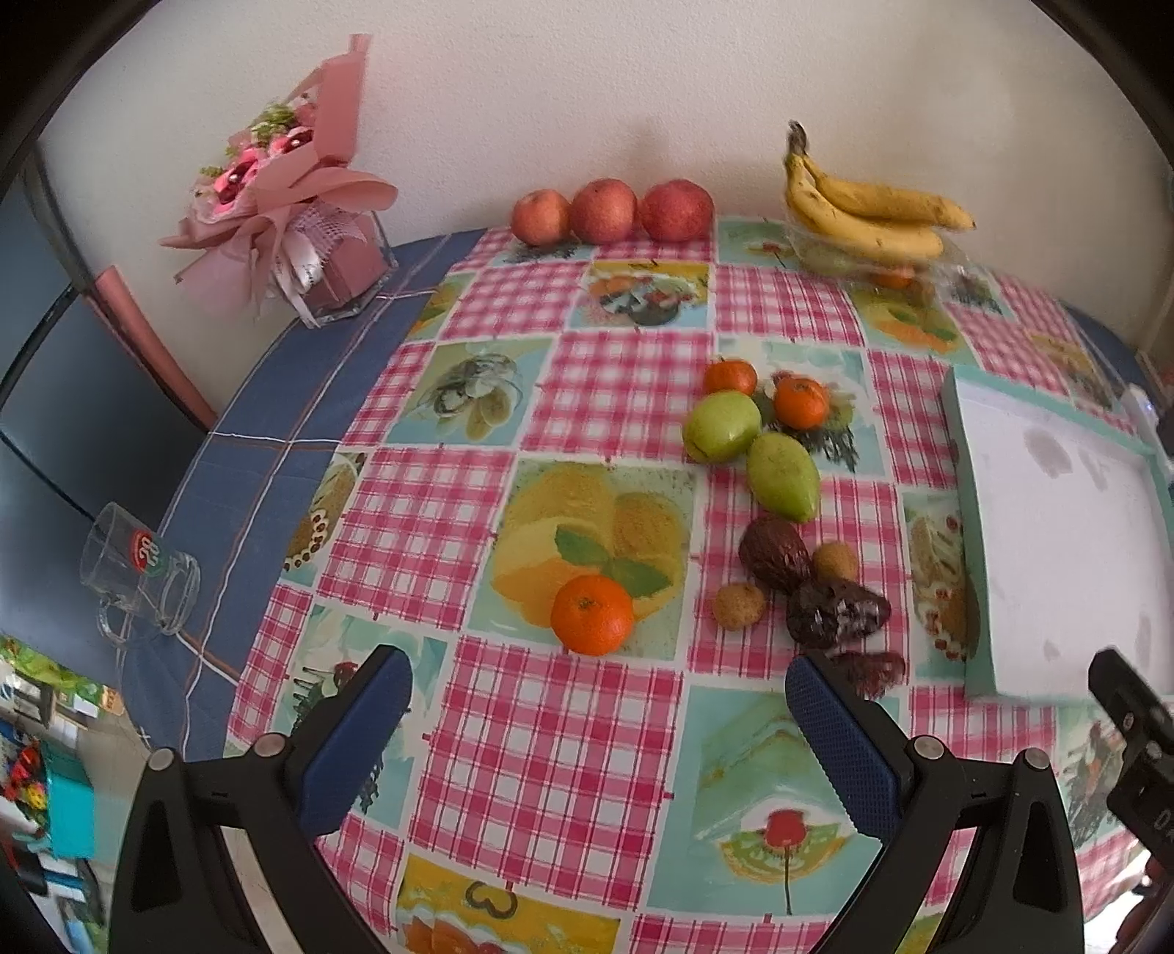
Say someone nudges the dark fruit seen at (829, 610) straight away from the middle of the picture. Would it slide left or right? right
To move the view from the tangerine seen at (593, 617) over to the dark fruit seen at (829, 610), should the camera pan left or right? right
